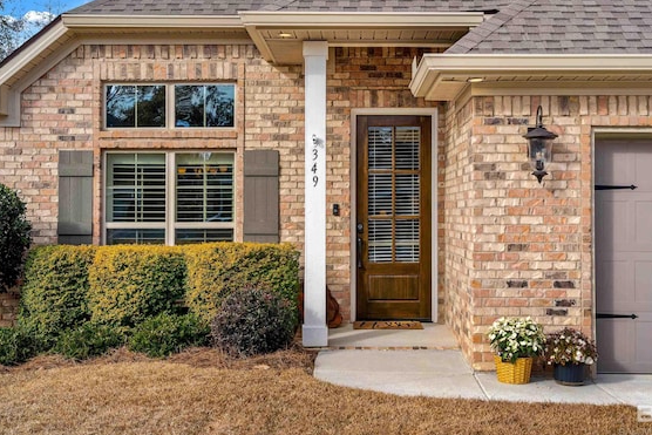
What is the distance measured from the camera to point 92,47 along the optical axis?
6.62 meters

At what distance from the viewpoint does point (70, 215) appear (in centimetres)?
661

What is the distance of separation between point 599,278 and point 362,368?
7.18 feet

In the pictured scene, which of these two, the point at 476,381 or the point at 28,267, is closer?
the point at 476,381

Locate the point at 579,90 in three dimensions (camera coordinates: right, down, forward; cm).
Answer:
(213, -106, 486)

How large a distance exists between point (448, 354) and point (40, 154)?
4.93 meters

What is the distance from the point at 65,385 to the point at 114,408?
773mm

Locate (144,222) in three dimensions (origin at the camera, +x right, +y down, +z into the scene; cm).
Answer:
(-205, 5, 669)

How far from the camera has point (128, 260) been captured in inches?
231

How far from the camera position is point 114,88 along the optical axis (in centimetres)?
669

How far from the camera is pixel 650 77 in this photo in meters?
4.72

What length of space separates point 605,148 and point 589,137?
0.27 meters

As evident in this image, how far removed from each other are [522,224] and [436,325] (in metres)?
2.07

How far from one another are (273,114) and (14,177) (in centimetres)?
298

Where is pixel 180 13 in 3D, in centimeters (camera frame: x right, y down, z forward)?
(-157, -220, 633)

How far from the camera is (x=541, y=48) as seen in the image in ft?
15.3

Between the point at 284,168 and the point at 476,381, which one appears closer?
the point at 476,381

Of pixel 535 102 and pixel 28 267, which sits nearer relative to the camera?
pixel 535 102

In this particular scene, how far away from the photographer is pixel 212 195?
6.70m

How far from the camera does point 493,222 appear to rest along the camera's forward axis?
4926 mm

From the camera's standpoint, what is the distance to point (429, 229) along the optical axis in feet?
22.1
